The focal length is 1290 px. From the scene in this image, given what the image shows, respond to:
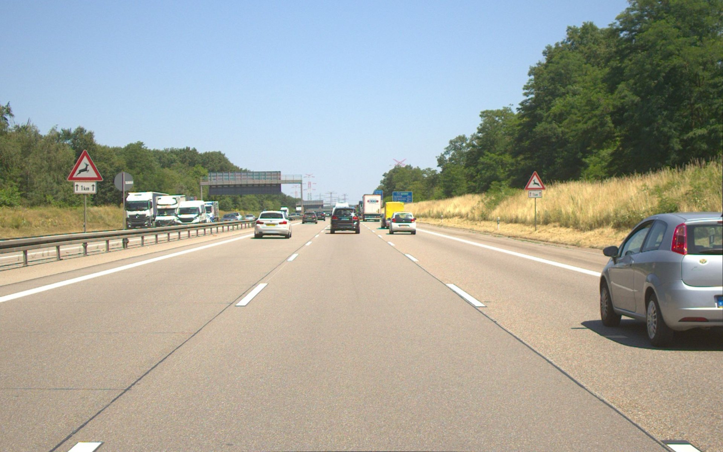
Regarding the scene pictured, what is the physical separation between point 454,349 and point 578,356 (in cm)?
142

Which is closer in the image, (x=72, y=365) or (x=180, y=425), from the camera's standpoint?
(x=180, y=425)

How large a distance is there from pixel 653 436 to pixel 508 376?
298 cm

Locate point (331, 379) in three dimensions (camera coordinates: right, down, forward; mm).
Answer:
(-244, 1390, 11423)

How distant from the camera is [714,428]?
29.5 ft

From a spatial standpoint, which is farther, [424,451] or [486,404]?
[486,404]

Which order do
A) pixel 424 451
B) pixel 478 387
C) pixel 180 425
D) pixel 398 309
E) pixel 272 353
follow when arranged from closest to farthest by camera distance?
pixel 424 451 → pixel 180 425 → pixel 478 387 → pixel 272 353 → pixel 398 309

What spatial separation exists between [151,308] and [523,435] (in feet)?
37.2

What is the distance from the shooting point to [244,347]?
13.9 meters

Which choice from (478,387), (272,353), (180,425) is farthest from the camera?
(272,353)

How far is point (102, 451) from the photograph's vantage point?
7994 millimetres

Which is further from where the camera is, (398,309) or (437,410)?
(398,309)

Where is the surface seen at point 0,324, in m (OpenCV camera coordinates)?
(-4.60, 1.31, 16.57)

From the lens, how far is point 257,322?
16989 millimetres

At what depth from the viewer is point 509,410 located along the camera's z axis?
9.69m

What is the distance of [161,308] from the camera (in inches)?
757

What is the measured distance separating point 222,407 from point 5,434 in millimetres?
1794

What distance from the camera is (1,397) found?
10.2m

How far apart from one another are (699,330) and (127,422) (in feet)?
20.3

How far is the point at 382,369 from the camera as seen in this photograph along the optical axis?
12.1 m

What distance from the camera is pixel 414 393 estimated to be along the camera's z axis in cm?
1053

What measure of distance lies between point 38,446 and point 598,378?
5423 millimetres

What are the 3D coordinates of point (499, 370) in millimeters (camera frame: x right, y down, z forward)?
(1306, 1384, 12037)
